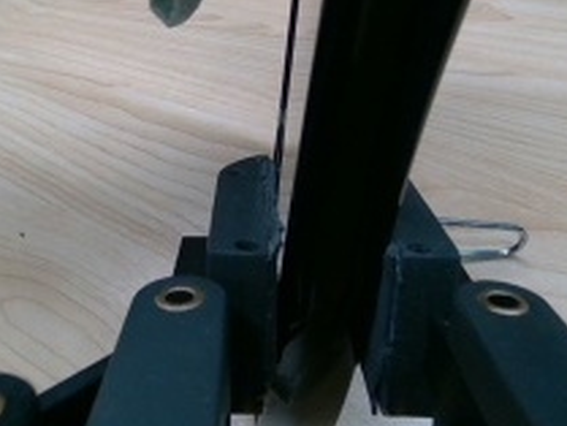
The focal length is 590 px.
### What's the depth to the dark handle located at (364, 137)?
2.6 inches

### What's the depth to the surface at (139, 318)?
2.7 inches

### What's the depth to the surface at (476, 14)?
13.4 inches

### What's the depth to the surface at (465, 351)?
2.8 inches

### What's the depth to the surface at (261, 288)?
3.1 inches

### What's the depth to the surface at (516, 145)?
9.7 inches

